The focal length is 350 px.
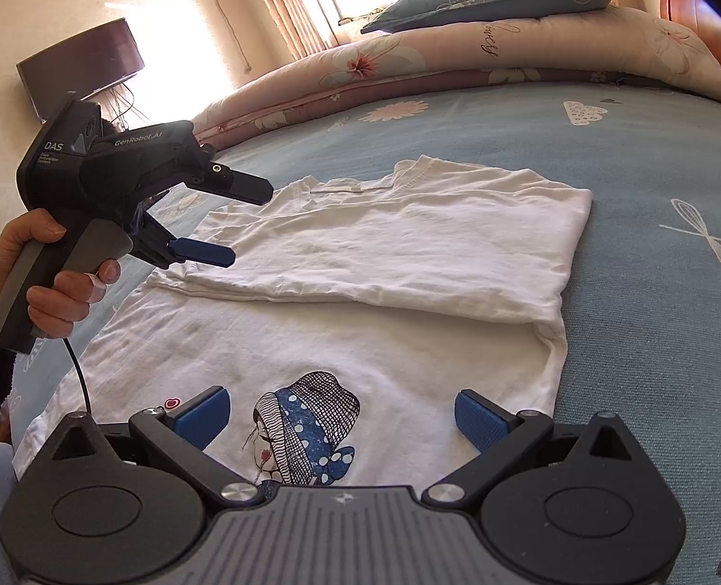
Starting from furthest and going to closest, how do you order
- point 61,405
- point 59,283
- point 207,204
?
1. point 207,204
2. point 61,405
3. point 59,283

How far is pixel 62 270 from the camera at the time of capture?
158 millimetres

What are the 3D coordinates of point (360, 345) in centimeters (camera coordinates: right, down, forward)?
(0.0, 3.0, 19.9)

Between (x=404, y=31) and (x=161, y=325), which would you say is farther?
(x=404, y=31)

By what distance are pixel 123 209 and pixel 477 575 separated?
0.803 feet

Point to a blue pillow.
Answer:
[473, 5]

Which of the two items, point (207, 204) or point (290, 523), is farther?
point (207, 204)

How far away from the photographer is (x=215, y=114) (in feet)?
3.558

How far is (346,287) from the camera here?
0.232m

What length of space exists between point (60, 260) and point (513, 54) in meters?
0.814

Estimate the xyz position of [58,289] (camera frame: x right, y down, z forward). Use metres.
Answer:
(-0.182, -0.005, 0.153)

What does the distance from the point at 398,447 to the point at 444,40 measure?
0.813m

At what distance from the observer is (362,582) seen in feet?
0.118

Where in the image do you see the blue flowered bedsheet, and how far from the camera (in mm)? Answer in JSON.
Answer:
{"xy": [638, 268], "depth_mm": 168}

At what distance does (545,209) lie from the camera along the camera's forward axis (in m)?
0.228

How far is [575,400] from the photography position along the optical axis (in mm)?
130

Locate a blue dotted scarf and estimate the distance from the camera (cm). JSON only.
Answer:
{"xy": [309, 428], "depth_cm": 16.8}

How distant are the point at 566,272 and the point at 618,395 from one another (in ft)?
0.248

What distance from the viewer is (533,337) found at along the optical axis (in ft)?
0.523

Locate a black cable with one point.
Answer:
(78, 367)

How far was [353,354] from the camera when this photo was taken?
195 millimetres
